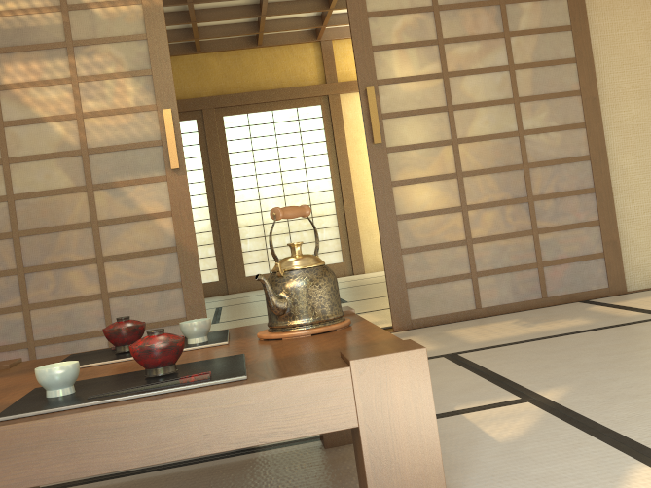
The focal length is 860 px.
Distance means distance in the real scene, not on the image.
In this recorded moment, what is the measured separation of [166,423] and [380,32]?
3.48 m

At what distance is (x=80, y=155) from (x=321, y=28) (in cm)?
604

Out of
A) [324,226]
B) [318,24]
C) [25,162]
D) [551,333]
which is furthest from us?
[324,226]

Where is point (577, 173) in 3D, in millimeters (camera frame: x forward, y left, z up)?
(4632, -1379, 386)

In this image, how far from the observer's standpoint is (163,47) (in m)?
4.39

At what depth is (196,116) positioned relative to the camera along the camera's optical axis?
10.4 meters

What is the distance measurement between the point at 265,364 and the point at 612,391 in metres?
1.25

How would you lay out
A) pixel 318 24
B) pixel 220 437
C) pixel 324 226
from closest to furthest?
pixel 220 437 < pixel 318 24 < pixel 324 226

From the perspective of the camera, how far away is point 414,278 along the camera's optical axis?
4534mm

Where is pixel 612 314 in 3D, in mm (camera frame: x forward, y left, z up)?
(3916, -1327, -327)

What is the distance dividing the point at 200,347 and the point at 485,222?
2.84m

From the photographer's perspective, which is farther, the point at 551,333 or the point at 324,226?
the point at 324,226

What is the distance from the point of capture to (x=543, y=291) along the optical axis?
4.60 metres

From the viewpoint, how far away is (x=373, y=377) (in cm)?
142

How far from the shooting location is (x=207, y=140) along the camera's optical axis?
407 inches

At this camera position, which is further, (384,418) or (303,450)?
(303,450)

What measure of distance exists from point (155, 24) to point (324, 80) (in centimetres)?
627

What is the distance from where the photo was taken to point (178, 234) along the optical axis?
440 centimetres

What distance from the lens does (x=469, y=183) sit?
15.0 feet

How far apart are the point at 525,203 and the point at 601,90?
0.82 m

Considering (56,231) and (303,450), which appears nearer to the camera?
(303,450)

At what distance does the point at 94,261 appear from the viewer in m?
4.37

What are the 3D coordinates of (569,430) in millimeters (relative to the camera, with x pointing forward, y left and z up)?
(2084, -597, -455)
